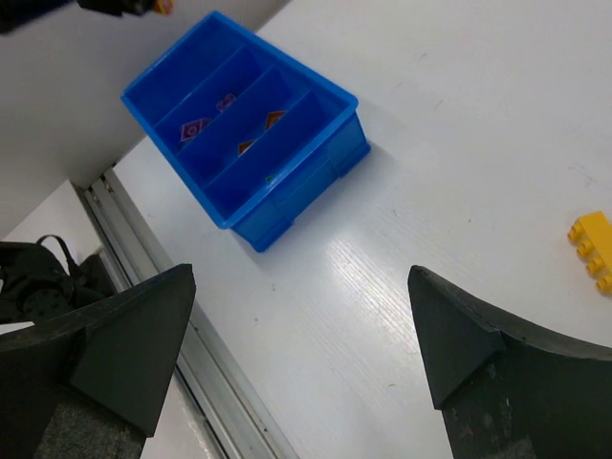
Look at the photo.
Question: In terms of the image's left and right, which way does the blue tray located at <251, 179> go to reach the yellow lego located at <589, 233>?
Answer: right

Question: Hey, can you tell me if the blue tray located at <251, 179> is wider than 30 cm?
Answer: no

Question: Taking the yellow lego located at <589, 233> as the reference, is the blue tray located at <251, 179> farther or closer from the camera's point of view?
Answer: farther

